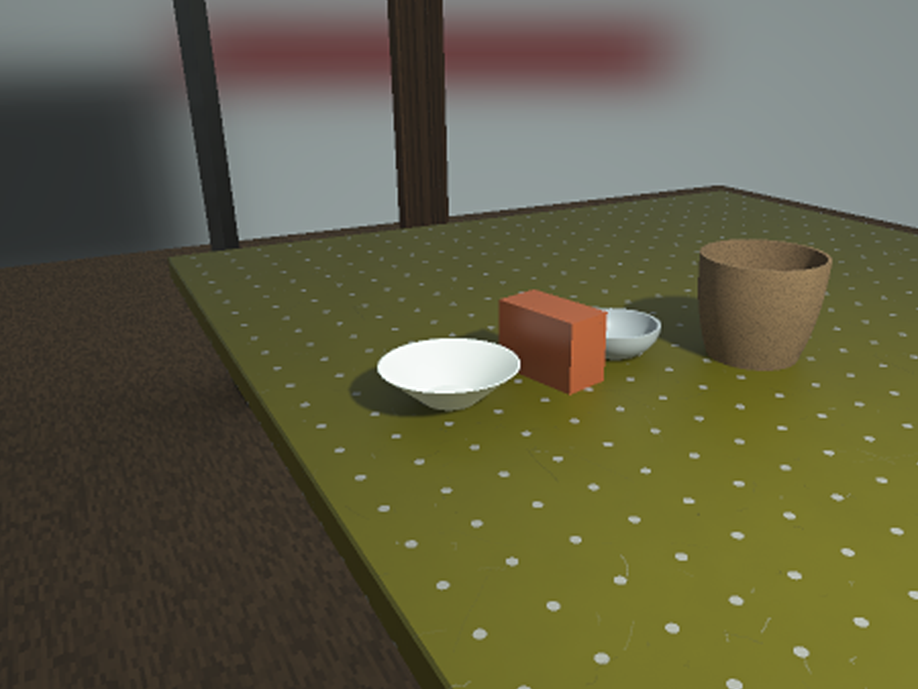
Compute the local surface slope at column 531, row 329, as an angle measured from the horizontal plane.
90°

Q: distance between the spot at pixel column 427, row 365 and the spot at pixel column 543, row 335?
98 mm

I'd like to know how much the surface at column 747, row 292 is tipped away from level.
87°

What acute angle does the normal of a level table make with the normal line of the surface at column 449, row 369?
41°

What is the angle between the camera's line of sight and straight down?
69°

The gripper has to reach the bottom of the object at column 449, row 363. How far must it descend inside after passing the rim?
28 mm

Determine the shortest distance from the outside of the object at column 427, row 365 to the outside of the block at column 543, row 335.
19 mm

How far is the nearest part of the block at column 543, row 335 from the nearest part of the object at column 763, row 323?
99 mm

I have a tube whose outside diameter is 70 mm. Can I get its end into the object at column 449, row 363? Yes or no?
Yes

